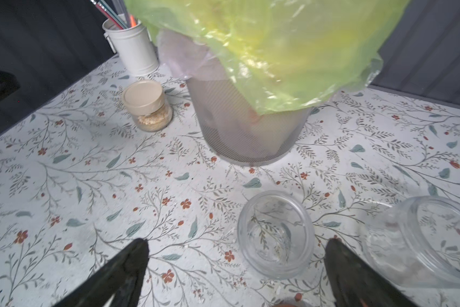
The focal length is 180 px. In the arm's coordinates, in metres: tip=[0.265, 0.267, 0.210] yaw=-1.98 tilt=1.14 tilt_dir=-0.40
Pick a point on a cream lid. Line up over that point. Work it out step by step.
Cream lid: pixel (142, 98)
Where the gripper would land: (240, 282)
Offset right in the image ≈ -0.191 m
Offset up in the image ≈ 0.267 m
Image right, in the arm's axes = (cos(yaw), sin(yaw)) = (cos(-1.98), sin(-1.98)) = (-0.398, -0.917)
Image up, in the arm's axes = (-sin(yaw), cos(yaw)) = (0.917, -0.398)
Move = offset right × image right + offset up × image up = -0.191 × (-0.398, -0.917) + 0.267 × (0.917, -0.398) = (0.321, 0.069) m
Target = tip + move = (0.265, 0.267) + (0.321, 0.069) = (0.586, 0.336) m
Length of the move = √(0.321² + 0.069²) = 0.328 m
Lined up before the move (within 0.02 m)? 0.328 ≥ 0.02, so no
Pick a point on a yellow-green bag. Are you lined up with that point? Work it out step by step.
Yellow-green bag: pixel (295, 41)
Where the gripper would land: (240, 282)
Offset right in the image ≈ 0.039 m
Offset up in the image ≈ 0.112 m
Image right, in the arm's axes = (cos(yaw), sin(yaw)) = (cos(-1.98), sin(-1.98)) = (-0.398, -0.917)
Image up, in the arm's axes = (-sin(yaw), cos(yaw)) = (0.917, -0.398)
Move = offset right × image right + offset up × image up = 0.039 × (-0.398, -0.917) + 0.112 × (0.917, -0.398) = (0.087, -0.080) m
Target = tip + move = (0.265, 0.267) + (0.087, -0.080) = (0.352, 0.187) m
Length of the move = √(0.087² + (-0.080)²) = 0.118 m
Lined up (within 0.02 m)? 0.118 ≥ 0.02, so no
